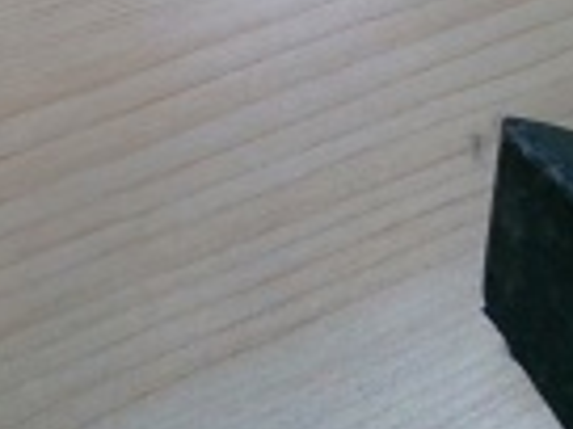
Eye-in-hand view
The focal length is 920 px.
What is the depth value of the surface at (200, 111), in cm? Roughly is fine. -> 20 cm from the camera.
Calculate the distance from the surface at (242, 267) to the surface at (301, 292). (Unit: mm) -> Close to 12 mm.
